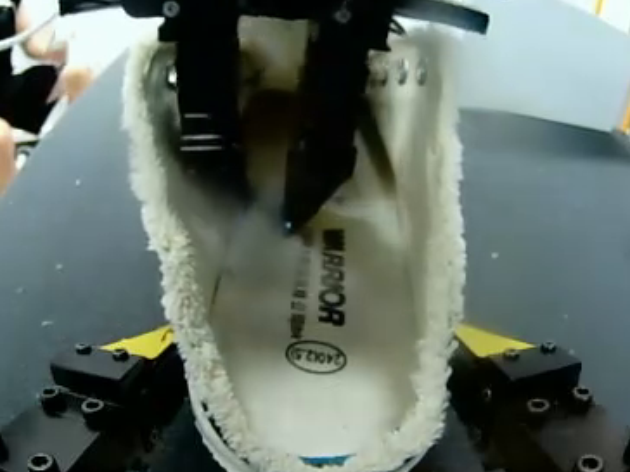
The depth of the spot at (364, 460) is 7.6cm.
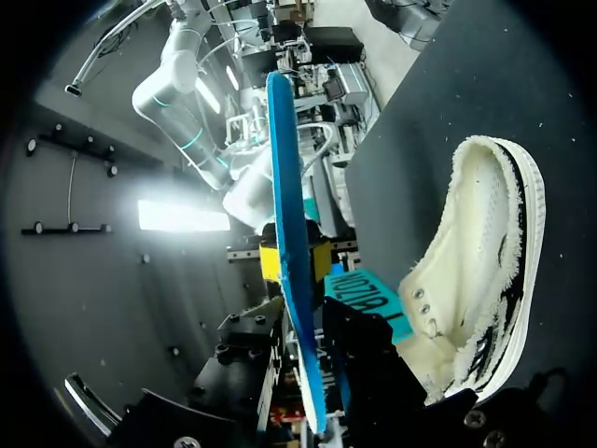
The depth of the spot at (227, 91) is 399.6cm.
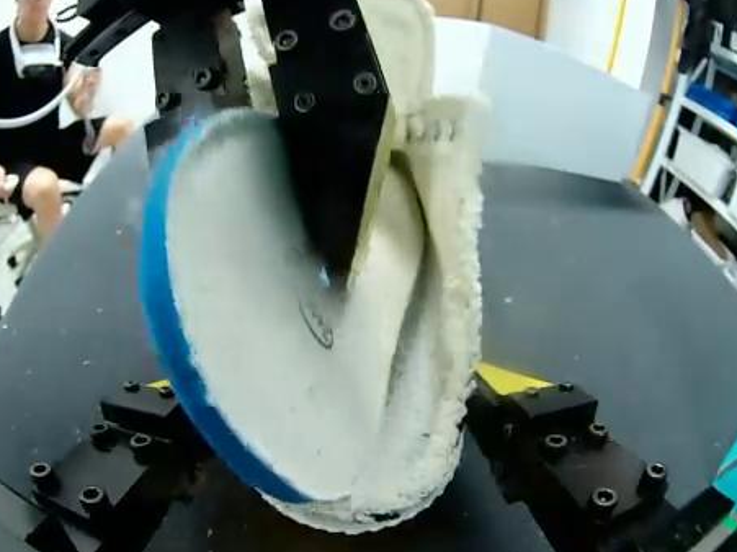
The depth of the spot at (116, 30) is 6.4cm.
